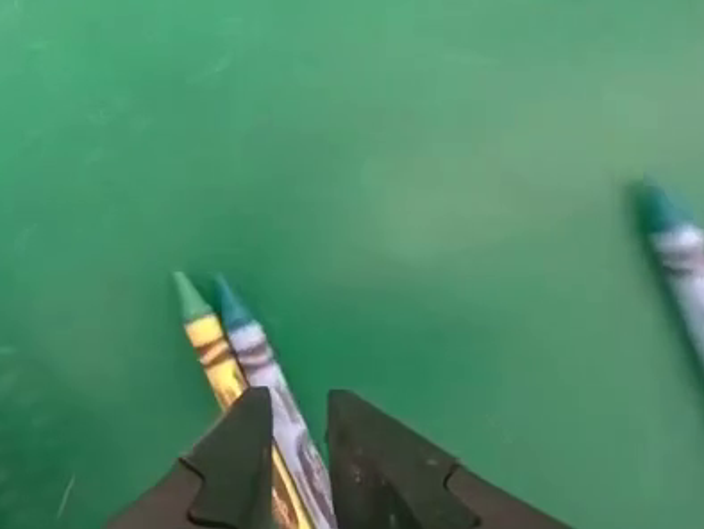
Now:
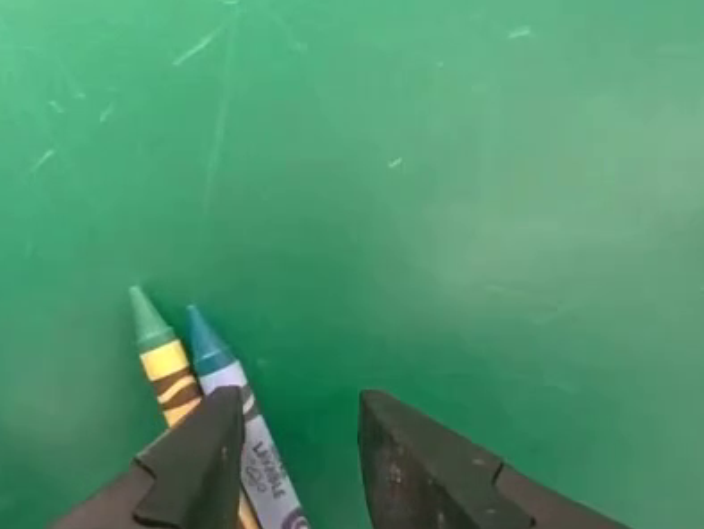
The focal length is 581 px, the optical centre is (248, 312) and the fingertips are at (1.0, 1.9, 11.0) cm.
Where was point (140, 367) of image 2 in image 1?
[183, 335]
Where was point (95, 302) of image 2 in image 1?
[138, 278]
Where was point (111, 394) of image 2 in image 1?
[153, 350]
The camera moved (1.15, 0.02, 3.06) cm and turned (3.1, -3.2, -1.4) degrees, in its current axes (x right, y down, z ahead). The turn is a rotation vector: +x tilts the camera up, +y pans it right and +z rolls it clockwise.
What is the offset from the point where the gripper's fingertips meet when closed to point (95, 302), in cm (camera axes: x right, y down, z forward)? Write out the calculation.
Same point in image 1: (138, 278)
Lens distortion: small
Corrected for the turn = (138, 278) rotated by (-3.1, 3.2, 1.4) degrees = (172, 307)
Parallax in x = 172 − 95 = 77 px
Pixels from centre = 172 − 248 = -76 px
Depth = (focal length × move right − pixels from centre × move ahead) ÷ parallax = (581 × 1.15 − (-76) × 3.06) ÷ 77 = (668.15 − (-232.56)) ÷ 77 = 900.71 ÷ 77 = 11.7 cm
Right of the camera = (x − centre x) × depth ÷ focal length = (95 − 248) × 11.7 ÷ 581 = -3.1 cm
Down from the camera = (y − centre y) × depth ÷ focal length = (302 − 312) × 11.7 ÷ 581 = -0.2 cm
From the fingertips = (right, down, depth) − fingertips = (-3.1, -0.2, 11.7) − (1.0, 1.9, 11.0) = (-4.1, -2.1, 0.7) cm
If I closed now, would that point be between the fingertips? maybe
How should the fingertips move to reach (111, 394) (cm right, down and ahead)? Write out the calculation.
Same point in image 1: (153, 350)
Lens distortion: small
Corrected for the turn = (153, 350) rotated by (-3.1, 3.2, 1.4) degrees = (184, 379)
Parallax in x = 184 − 111 = 73 px
Pixels from centre = 184 − 248 = -64 px
Depth = (focal length × move right − pixels from centre × move ahead) ÷ parallax = (581 × 1.15 − (-64) × 3.06) ÷ 73 = (668.15 − (-195.84)) ÷ 73 = 863.99 ÷ 73 = 11.8 cm
Right of the camera = (x − centre x) × depth ÷ focal length = (111 − 248) × 11.8 ÷ 581 = -2.8 cm
Down from the camera = (y − centre y) × depth ÷ focal length = (394 − 312) × 11.8 ÷ 581 = 1.7 cm
From the fingertips = (right, down, depth) − fingertips = (-2.8, 1.7, 11.8) − (1.0, 1.9, 11.0) = (-3.8, -0.2, 0.8) cm
If I closed now, would that point be between the fingertips? maybe
